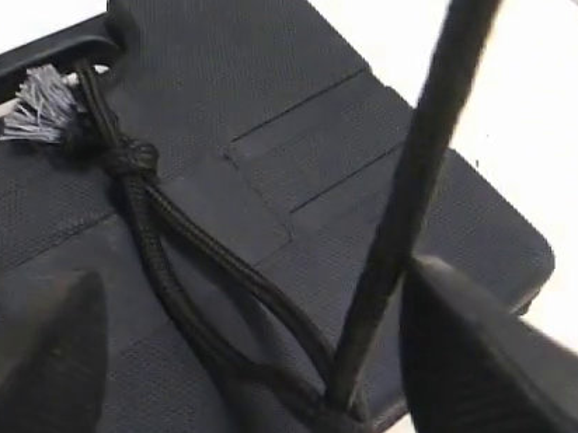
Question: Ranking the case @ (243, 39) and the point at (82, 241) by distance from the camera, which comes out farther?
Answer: The case @ (243, 39).

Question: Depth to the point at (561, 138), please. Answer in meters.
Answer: 0.392m.

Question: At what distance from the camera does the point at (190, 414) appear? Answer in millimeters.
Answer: 221mm.

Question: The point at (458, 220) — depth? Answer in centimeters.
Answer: 27.1cm.

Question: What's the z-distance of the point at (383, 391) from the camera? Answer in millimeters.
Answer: 237mm.

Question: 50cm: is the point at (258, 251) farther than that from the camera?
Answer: No.

